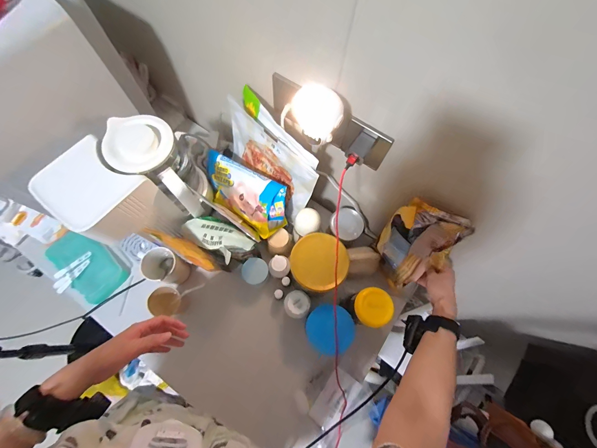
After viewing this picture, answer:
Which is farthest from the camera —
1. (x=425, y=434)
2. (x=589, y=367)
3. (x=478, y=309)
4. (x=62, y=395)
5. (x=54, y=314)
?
(x=54, y=314)

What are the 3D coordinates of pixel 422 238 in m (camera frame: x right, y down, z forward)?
(0.267, 0.032, 0.572)

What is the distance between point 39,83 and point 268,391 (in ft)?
2.584

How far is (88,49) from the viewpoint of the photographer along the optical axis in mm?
497

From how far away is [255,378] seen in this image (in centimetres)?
69.4

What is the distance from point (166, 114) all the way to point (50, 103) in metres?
0.364

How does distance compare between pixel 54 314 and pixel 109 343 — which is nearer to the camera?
pixel 109 343

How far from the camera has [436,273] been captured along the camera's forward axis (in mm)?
569

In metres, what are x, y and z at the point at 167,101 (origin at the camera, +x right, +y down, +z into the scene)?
(-0.414, -0.386, 0.838)

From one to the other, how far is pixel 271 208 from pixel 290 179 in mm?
81

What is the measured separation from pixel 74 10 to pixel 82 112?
0.174 m

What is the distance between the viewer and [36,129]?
0.483 m

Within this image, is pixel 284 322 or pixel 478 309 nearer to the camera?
pixel 284 322

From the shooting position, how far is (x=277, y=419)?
64.0cm

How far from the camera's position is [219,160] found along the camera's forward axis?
2.149ft

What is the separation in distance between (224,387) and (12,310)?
1.637 metres

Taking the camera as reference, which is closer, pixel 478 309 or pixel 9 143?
pixel 9 143

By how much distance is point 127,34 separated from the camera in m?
0.687

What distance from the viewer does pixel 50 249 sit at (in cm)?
69.3

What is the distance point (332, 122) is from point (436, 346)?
1.292 feet

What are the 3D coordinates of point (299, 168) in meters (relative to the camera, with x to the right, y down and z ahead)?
(0.002, -0.115, 0.548)

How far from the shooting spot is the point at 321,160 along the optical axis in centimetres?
61.2

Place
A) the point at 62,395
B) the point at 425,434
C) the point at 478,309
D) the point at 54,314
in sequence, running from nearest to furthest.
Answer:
the point at 425,434 < the point at 62,395 < the point at 478,309 < the point at 54,314
